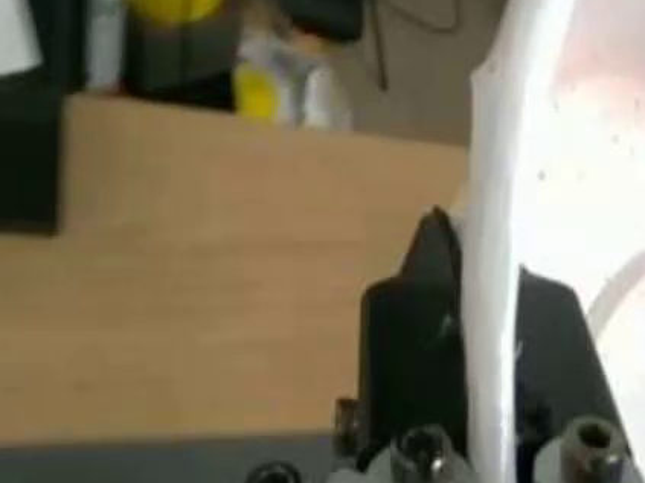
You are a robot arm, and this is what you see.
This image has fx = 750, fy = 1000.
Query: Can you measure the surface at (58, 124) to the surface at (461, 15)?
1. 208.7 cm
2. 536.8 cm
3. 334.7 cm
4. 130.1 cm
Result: 1
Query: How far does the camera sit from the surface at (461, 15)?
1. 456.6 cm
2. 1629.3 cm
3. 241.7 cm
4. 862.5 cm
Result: 3
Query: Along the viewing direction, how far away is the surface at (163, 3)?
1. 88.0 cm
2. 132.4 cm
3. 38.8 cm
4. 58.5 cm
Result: 1
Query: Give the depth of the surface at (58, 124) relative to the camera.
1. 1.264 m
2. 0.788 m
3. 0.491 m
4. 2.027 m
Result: 3
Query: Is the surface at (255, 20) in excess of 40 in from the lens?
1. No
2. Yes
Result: 2
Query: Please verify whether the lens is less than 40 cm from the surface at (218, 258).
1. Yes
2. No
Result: 2
